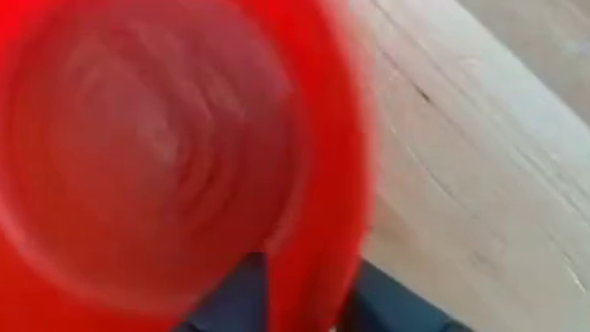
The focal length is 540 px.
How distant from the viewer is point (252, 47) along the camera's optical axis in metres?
0.124

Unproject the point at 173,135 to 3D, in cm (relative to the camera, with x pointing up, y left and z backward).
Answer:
(0.7, 3.0, -13.0)

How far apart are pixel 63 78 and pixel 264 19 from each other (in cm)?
5.4

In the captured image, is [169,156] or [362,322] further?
[169,156]

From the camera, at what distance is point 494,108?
0.126m

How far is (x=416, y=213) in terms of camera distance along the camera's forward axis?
0.131 metres

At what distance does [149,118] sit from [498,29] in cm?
8.3

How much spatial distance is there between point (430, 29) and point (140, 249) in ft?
0.287

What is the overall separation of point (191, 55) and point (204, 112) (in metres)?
0.014

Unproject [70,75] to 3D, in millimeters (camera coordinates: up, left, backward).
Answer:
(23, 57, -133)

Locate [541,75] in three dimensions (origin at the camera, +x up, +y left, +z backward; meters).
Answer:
(0.020, -0.054, -0.123)

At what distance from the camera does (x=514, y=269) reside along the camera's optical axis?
129 mm

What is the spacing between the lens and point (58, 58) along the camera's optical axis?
0.434 feet

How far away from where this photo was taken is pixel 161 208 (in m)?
0.133

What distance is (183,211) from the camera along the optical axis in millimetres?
132

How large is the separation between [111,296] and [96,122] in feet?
0.147

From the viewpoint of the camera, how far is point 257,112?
12.6 centimetres

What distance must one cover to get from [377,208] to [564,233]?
0.042 m

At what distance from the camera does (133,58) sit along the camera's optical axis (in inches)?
5.10

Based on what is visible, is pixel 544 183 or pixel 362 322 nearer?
pixel 362 322
